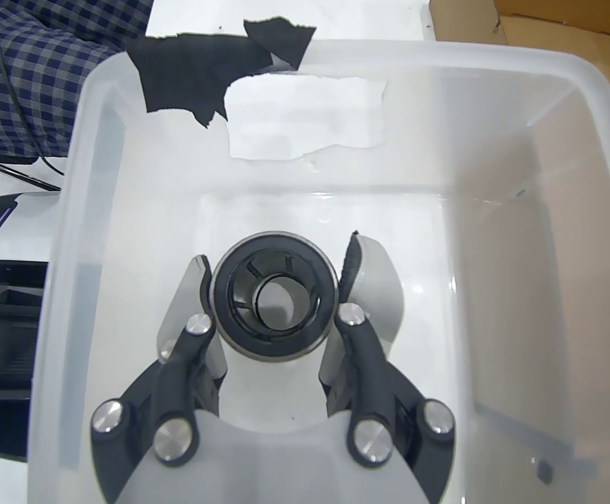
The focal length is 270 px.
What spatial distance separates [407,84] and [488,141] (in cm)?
6.3

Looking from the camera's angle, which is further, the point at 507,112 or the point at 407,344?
the point at 407,344

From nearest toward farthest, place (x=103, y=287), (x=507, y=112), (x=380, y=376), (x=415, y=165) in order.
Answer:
(x=380, y=376) → (x=103, y=287) → (x=507, y=112) → (x=415, y=165)

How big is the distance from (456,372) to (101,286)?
0.632 feet

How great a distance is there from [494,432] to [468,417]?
0.017 m

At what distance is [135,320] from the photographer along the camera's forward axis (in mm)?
147

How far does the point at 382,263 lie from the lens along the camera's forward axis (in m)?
0.107

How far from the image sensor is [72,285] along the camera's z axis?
7.8 cm

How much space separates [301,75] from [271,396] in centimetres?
16.6

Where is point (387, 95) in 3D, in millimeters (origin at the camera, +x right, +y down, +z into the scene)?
(33, -64, 109)

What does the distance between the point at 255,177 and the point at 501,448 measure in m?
0.204

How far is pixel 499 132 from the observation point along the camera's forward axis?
13.0cm

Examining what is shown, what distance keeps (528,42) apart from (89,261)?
348 mm

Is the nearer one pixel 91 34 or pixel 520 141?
pixel 520 141

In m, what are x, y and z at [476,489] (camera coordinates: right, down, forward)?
(0.097, 0.134, 0.141)

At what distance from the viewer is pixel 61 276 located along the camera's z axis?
0.250 ft

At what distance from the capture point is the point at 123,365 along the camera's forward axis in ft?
0.468

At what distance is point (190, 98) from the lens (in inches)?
4.17

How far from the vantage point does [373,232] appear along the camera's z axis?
181mm

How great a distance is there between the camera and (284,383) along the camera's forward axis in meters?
0.160

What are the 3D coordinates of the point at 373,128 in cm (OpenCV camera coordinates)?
(3.2, -5.9, 12.8)

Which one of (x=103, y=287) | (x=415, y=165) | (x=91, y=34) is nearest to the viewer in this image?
(x=103, y=287)

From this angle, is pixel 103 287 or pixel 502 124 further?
pixel 502 124
